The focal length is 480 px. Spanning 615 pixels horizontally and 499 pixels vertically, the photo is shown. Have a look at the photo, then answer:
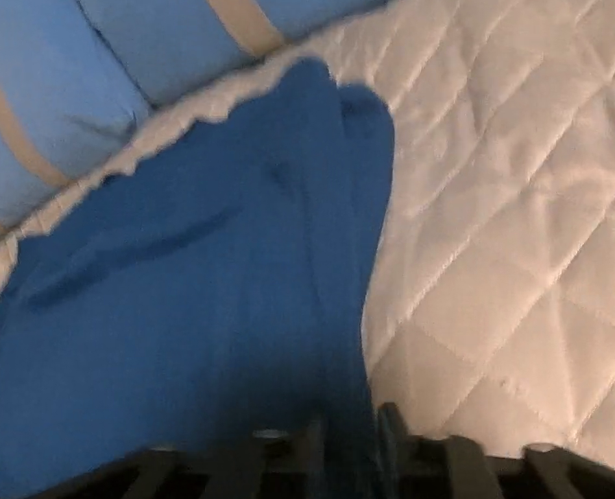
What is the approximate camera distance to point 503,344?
7.19 inches

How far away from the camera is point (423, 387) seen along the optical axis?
0.193 m

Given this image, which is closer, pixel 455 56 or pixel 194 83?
pixel 455 56

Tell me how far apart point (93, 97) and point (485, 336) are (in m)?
0.546

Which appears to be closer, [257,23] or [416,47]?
[416,47]

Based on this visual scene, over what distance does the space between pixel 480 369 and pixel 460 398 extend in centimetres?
1.4

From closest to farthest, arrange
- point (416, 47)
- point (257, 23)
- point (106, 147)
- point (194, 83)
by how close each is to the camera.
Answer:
1. point (416, 47)
2. point (257, 23)
3. point (194, 83)
4. point (106, 147)

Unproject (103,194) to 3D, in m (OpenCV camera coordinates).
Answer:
(-0.216, -0.061, 0.478)

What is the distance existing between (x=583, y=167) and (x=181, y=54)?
0.434m

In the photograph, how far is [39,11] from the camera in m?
0.498

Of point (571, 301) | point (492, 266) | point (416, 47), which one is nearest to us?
point (571, 301)

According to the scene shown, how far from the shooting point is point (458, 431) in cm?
17.3

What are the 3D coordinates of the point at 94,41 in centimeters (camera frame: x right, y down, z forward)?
(-26.7, -26.2, 51.9)

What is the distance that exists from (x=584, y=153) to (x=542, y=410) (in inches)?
5.16

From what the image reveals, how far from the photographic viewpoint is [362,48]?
1.254 feet

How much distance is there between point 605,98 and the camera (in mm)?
219

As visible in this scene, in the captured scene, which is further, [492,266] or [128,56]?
[128,56]

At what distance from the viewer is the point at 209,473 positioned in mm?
78

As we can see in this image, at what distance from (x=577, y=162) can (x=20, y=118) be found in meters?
0.660

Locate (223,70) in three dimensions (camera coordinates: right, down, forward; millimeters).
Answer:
(-95, -199, 507)

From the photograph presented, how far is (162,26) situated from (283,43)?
13.5cm

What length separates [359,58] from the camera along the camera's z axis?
38.0 centimetres

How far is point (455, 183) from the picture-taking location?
24.7 centimetres
